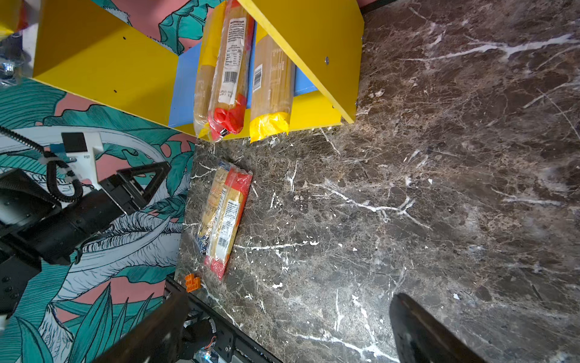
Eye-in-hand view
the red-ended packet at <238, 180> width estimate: 6.7cm
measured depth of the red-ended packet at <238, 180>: 54.3cm
